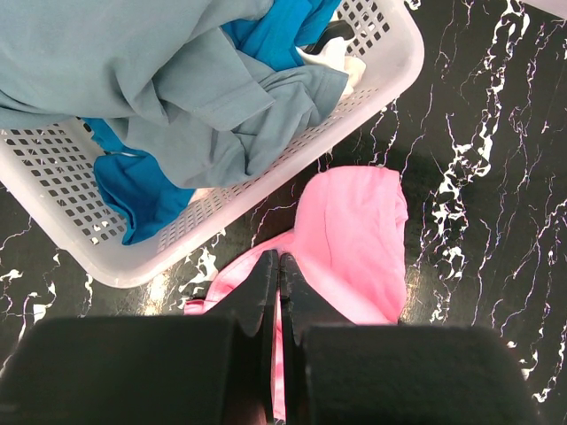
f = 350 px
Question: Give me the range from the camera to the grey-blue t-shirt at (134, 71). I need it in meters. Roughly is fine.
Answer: Roughly 0.21m.

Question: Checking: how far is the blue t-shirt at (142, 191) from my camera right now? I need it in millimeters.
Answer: Roughly 358mm.

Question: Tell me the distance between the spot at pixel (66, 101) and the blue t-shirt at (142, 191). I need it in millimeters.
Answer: Roughly 127mm.

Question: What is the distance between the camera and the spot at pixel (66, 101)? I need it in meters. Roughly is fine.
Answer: Roughly 0.24m.

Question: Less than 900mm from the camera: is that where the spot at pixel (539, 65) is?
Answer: Yes.

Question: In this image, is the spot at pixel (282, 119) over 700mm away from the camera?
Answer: No.

